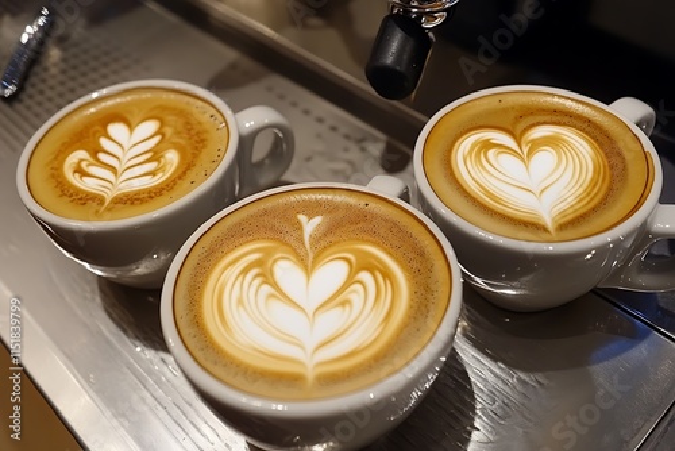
The true width of the heart shaped latte art @ column 304, row 304 is 0.073 metres.
Physically, the cup handle @ column 272, row 157 is about 0.038 metres in length.
In camera coordinates, the cup handle @ column 272, row 157 has a depth of 0.528 metres.
Along the camera's viewing axis, the white coffee cup @ column 181, row 215 is 0.459 metres out.
The cappuccino with heart latte art @ column 311, row 292 lies at roughly 0.420 metres from the camera.
The true width of the cup handle @ column 272, row 157 is 0.024 metres.
End to end, the white coffee cup @ column 181, row 215 spans about 0.104 metres.
The width of the cappuccino with heart latte art @ column 311, row 292 is 0.100 metres.
